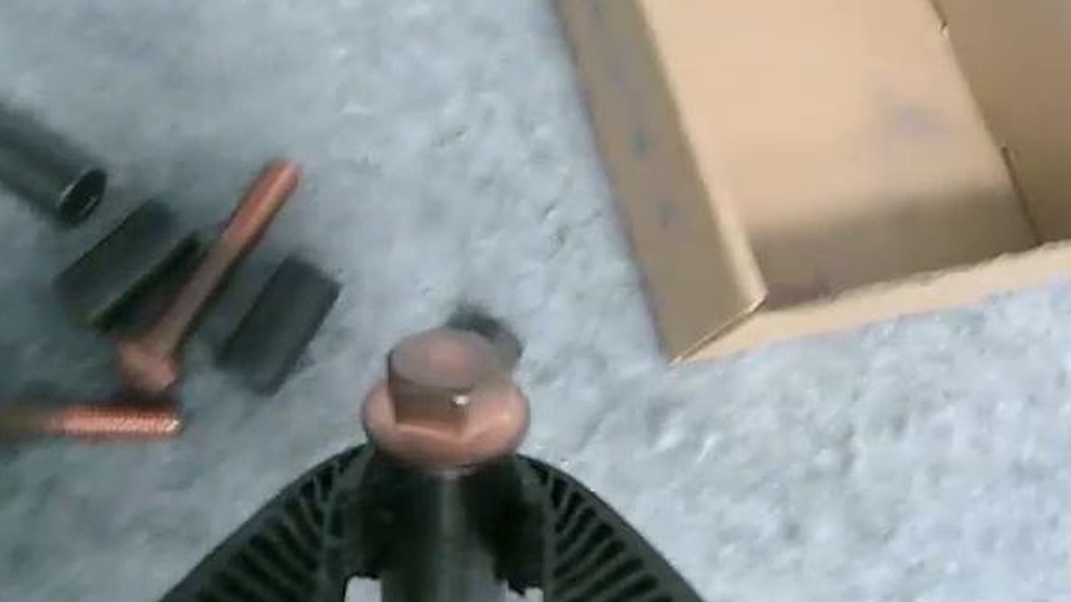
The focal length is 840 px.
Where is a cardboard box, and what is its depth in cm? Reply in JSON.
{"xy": [822, 47], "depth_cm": 30.5}
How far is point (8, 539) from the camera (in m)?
0.204
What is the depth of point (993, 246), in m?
0.292
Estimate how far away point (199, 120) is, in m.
0.250
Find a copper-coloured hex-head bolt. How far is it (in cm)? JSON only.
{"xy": [147, 357], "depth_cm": 21.1}
